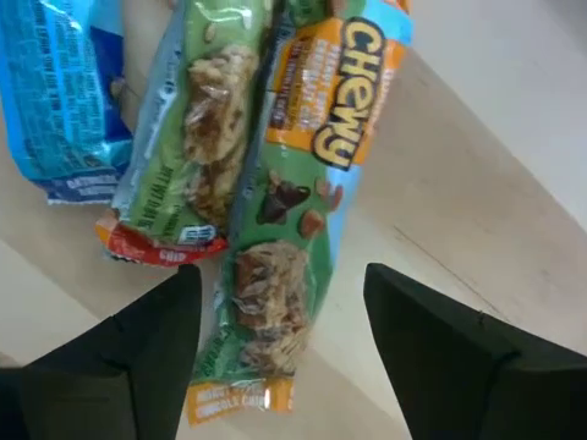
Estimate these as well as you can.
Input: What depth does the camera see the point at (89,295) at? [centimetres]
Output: It's roughly 13.0 centimetres from the lens.
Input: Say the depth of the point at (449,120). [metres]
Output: 0.119 metres or so.
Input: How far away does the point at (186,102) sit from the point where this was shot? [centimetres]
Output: Looks like 9.1 centimetres.
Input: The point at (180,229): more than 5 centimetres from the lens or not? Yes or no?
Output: yes
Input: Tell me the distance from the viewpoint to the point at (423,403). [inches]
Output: The camera is 3.2 inches from the point at (423,403).
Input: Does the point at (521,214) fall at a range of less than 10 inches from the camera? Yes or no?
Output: yes
